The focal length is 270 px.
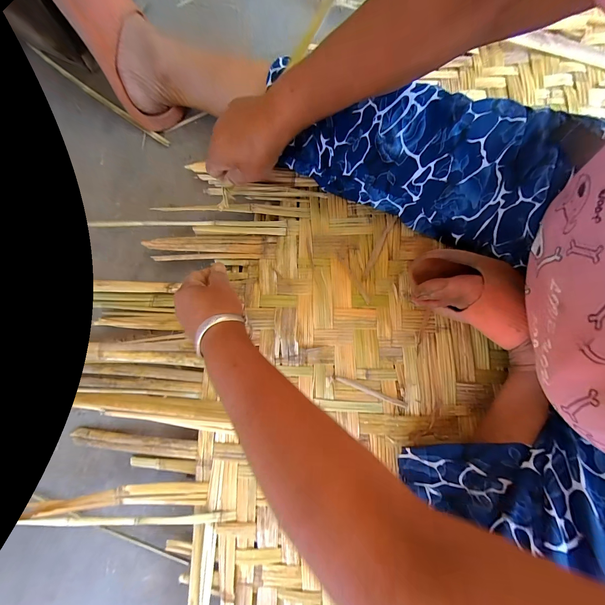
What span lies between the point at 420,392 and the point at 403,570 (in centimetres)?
25.2

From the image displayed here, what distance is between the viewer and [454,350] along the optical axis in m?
0.364

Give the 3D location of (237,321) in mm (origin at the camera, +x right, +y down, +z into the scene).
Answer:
(-64, 19, 268)

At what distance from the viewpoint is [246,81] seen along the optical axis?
16.09 inches

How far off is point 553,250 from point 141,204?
52.9cm

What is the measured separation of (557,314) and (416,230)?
0.198m

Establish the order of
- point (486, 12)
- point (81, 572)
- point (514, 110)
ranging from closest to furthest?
point (486, 12), point (514, 110), point (81, 572)

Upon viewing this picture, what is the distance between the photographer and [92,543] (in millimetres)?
352

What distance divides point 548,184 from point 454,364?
0.226m

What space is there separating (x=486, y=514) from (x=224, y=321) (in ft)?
0.955

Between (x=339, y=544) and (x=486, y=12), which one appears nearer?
(x=339, y=544)

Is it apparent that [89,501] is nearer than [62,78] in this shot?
Yes

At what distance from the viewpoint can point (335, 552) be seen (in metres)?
0.133

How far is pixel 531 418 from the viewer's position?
0.283 meters

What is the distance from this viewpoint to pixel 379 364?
355 mm

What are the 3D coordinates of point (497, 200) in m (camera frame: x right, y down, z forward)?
(0.221, -0.115, 0.309)

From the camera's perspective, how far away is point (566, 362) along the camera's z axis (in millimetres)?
219

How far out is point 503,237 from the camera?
0.331 metres

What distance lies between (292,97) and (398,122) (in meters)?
0.132

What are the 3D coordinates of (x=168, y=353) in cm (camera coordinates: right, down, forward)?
(-16.9, 6.5, 34.4)

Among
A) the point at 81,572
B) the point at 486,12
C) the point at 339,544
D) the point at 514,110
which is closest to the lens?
the point at 339,544

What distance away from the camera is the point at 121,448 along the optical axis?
1.161ft

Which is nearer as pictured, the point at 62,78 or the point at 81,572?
the point at 81,572
